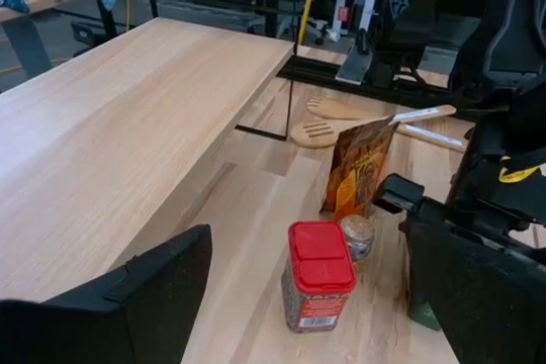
how far the tiny jar at (358, 235) from gripper fingers
(in cm) Leave out the unit.
=> 21.6
